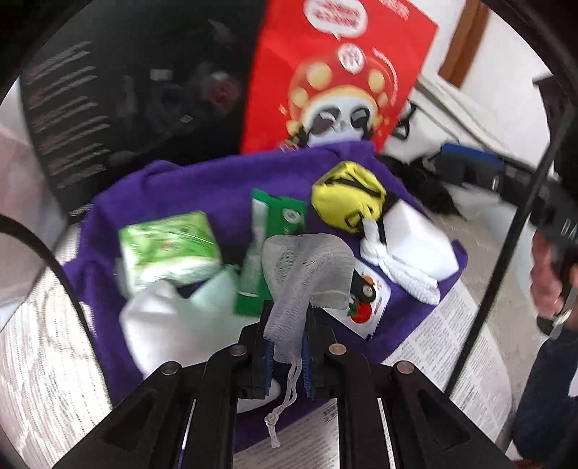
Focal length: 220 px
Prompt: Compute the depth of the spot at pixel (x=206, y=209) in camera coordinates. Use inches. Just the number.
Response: 7.7

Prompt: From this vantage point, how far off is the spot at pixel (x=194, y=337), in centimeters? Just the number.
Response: 10.7

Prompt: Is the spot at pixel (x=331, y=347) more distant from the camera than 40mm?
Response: yes

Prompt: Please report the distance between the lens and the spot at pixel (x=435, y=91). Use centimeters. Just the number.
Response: 20.6

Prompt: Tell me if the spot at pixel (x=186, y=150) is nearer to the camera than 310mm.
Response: yes

